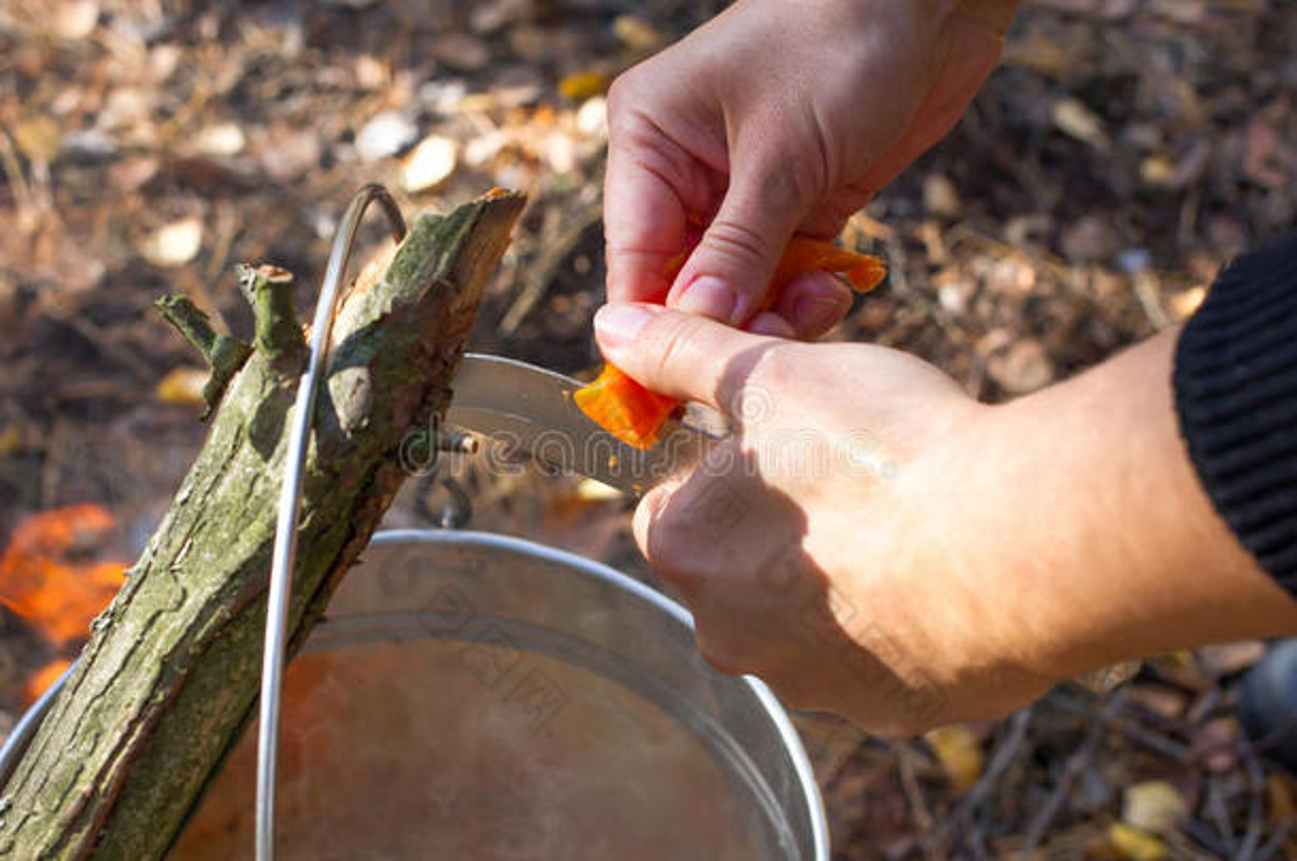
The maximum extent of the knife @ (594, 449) is roughly 21.9 centimetres.
A ruler laid along the sliced carrot would read about 9.0 centimetres.
The distance from the sliced carrot @ (653, 407) to the knife @ (594, 449) is 2.5 centimetres.
